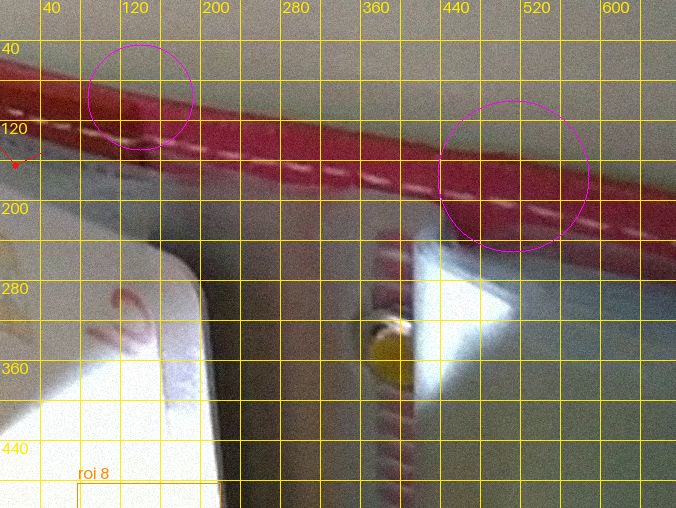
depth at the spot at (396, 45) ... 2.7 inches
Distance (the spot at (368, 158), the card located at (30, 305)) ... 1.4 inches
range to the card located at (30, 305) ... 3.5 inches
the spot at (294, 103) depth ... 3.0 inches
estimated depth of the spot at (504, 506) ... 2.9 inches
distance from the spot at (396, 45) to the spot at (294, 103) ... 0.4 inches
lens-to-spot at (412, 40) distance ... 2.7 inches
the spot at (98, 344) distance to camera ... 3.4 inches
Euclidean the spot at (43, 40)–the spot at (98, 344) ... 1.0 inches
